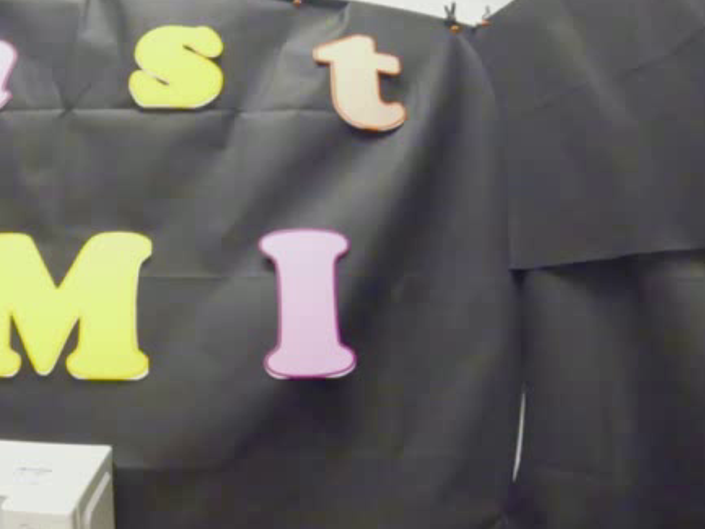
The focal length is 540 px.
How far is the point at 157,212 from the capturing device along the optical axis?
0.936 metres

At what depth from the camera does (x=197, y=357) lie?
0.891m

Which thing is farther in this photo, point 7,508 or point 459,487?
point 459,487

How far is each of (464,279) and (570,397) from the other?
0.351 m

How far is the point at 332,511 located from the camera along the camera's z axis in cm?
92.0

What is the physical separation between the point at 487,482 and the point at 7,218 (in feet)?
3.829

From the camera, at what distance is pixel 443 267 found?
3.592 feet

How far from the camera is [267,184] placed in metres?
1.003

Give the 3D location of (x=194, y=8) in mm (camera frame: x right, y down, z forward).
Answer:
(-304, -688, 1048)

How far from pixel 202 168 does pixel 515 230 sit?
675 mm

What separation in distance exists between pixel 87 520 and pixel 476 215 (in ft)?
3.243

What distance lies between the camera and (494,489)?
3.401 ft

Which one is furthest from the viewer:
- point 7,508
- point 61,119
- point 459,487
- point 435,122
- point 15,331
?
point 435,122

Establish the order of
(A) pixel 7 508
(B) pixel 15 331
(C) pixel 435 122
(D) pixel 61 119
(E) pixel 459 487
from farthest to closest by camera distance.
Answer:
(C) pixel 435 122 > (E) pixel 459 487 > (D) pixel 61 119 > (B) pixel 15 331 > (A) pixel 7 508

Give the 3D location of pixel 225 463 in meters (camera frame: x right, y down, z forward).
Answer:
(-0.219, 0.408, 0.864)

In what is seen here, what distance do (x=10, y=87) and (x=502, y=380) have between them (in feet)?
4.106

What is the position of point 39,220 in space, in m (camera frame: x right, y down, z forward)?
(-0.569, -0.114, 0.850)

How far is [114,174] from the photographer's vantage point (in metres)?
0.919

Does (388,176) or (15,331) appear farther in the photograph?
(388,176)

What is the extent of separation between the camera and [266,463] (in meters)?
0.892

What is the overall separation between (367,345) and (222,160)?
19.65 inches

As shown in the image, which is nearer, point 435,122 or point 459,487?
point 459,487

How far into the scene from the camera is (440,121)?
115.7 cm
